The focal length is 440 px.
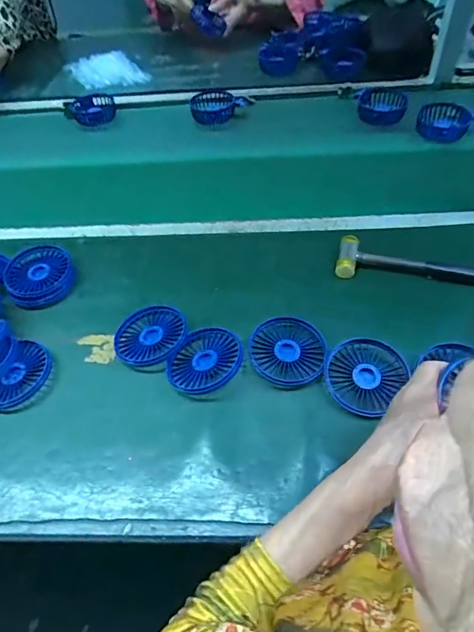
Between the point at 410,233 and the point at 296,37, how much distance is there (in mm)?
664

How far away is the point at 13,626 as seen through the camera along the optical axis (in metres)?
0.937

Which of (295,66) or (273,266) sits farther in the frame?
(295,66)

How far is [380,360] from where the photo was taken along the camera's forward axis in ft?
1.588

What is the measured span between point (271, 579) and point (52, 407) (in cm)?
29.8

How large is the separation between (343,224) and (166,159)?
355 millimetres

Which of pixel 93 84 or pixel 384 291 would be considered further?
pixel 93 84

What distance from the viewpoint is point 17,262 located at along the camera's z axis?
0.583 meters

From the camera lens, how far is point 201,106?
0.871m

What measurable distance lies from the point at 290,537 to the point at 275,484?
118mm

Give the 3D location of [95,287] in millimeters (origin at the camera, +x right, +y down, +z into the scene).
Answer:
(-186, -38, 577)

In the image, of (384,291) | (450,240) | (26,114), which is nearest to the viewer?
(384,291)

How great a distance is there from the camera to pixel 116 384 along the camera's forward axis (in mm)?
492

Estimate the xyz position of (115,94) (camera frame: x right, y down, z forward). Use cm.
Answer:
(-25.1, -45.9, 90.8)

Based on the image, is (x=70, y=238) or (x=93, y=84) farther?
(x=93, y=84)

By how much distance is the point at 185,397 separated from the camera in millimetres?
476

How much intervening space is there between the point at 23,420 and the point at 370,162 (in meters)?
0.671

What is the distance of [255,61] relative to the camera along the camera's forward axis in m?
0.946

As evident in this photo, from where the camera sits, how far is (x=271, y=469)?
445mm

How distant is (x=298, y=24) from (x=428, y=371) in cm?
105.0

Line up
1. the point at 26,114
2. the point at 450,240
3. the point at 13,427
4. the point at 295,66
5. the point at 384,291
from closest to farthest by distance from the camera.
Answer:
the point at 13,427, the point at 384,291, the point at 450,240, the point at 26,114, the point at 295,66

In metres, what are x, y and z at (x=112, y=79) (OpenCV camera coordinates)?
(-0.263, -0.500, 0.927)

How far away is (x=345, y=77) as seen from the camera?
933 millimetres
